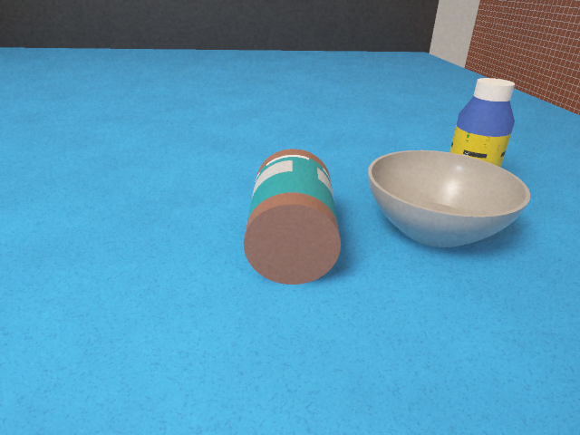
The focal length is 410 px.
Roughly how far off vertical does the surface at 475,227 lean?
~20°.
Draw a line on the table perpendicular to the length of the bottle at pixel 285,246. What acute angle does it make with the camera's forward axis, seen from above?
~89°.
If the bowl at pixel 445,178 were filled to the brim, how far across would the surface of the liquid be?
~11cm.
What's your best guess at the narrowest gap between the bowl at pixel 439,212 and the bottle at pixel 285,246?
~3cm.
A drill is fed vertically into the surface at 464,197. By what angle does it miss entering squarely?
~49°.
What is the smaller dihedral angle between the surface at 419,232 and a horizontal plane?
~52°.
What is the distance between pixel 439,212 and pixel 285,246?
~10cm.
